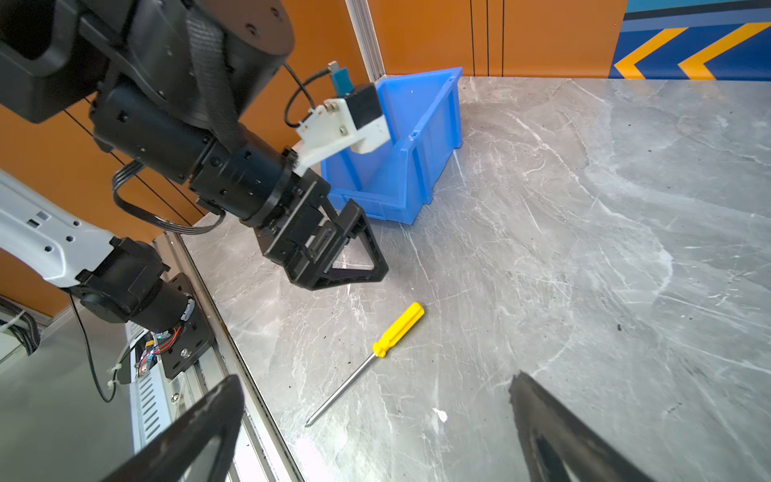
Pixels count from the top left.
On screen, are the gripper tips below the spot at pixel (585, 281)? Yes.
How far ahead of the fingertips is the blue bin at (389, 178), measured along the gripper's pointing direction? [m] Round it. 0.43 metres.
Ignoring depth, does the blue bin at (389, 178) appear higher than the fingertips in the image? Yes.
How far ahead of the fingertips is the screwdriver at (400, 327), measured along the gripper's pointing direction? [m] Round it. 0.16 metres.
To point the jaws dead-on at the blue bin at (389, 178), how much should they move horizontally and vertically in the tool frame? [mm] Right 29 millimetres and down 53 millimetres.
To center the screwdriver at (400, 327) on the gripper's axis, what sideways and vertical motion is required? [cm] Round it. Right 3 centimetres and down 13 centimetres.
